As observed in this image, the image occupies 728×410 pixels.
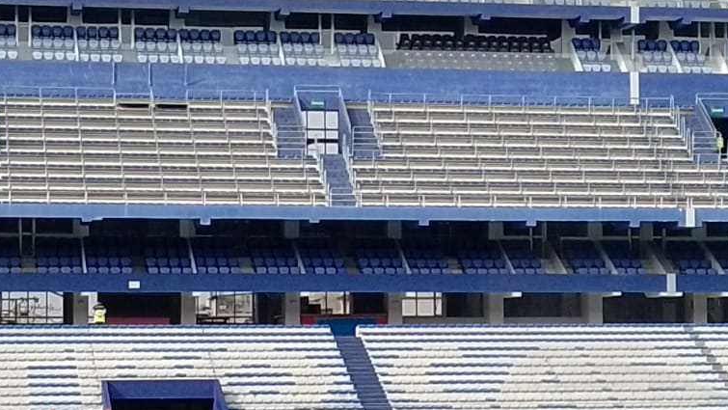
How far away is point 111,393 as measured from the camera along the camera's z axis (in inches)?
2729

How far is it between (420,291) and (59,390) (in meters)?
16.7

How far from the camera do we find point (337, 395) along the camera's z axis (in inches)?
2784

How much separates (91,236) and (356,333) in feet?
39.6

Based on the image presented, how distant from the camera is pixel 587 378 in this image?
2898 inches

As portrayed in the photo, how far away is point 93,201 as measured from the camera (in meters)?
76.5

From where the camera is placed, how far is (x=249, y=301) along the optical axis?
78.8m

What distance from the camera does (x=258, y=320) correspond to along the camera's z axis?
78552mm

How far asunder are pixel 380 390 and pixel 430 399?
206 centimetres

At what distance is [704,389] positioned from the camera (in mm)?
73239

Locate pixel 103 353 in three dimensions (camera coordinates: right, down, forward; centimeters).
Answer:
(-1011, 577, 7233)

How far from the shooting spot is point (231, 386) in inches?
2774

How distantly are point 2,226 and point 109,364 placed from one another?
10863 millimetres

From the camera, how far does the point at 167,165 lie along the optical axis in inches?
3153

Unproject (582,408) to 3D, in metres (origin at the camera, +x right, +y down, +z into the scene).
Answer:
(8.44, 7.84, 71.27)

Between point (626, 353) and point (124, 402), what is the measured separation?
20490 mm

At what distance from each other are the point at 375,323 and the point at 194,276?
8202 millimetres

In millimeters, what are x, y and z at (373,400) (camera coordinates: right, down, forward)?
(366, 7479, 70863)
